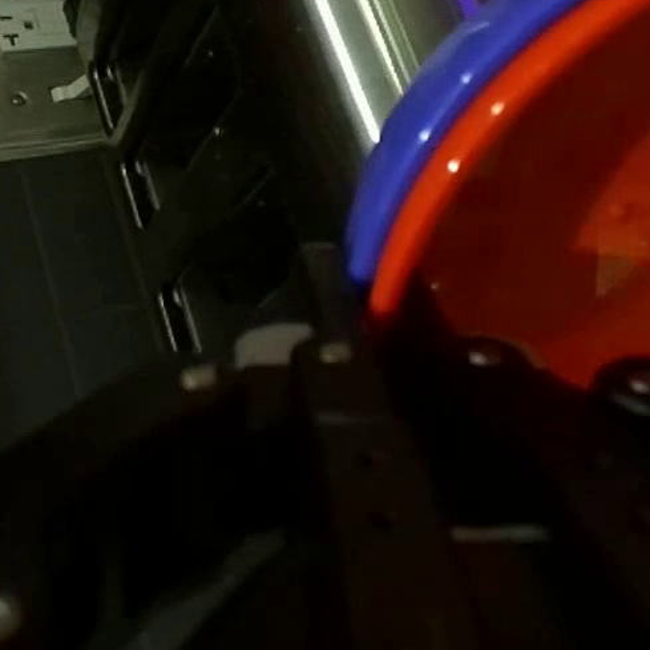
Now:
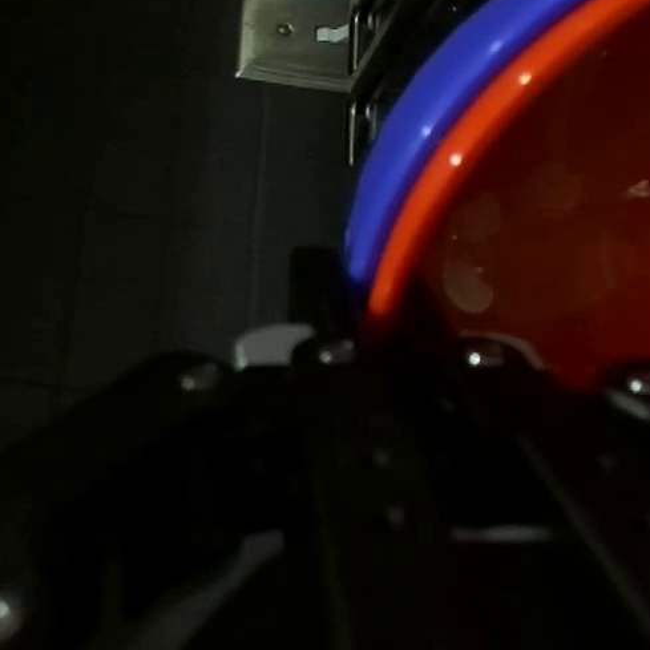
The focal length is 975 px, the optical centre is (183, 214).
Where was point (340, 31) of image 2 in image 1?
[75, 86]
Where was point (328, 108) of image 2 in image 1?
[86, 171]
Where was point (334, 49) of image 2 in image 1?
[76, 107]
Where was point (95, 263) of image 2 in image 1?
out of view
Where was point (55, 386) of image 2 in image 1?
out of view
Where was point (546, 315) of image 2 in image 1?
hidden
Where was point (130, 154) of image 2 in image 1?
out of view
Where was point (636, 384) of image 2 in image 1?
on the gripper
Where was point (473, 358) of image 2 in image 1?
on the gripper
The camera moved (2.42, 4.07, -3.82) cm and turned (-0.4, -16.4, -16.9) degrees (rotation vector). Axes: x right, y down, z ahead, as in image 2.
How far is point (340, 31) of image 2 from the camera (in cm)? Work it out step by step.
Match in image 1: (75, 86)
Lens distortion: small
Without the rotation = (75, 86) rotated by (0.4, 16.4, 16.9) degrees = (396, 92)
Shift in y = 92 − 31 = 61 px
Pixels from centre = 92 − 214 = -122 px
Depth = (focal length × move down − pixels from centre × move ahead) ÷ shift = (975 × 4.07 − (-122) × (-3.82)) ÷ 61 = (3968.25 − 466.04) ÷ 61 = 3502.21 ÷ 61 = 57.4 cm
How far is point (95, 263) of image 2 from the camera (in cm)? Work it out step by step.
Match in image 1: out of view, so can't triangulate
Depth by eye ≈ 50.7 cm
